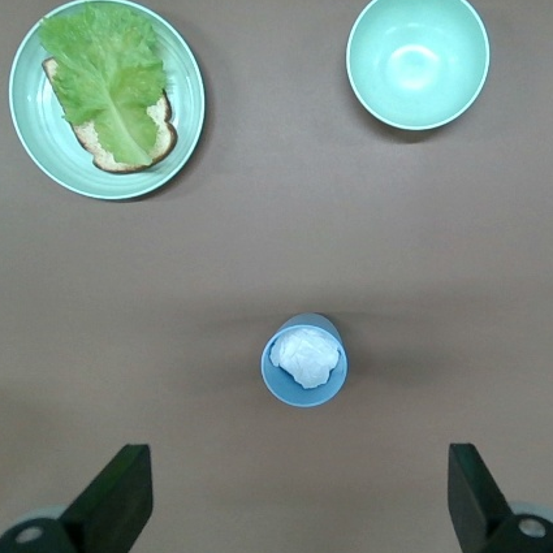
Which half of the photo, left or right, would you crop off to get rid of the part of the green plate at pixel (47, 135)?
left

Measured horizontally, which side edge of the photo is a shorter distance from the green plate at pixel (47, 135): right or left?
left

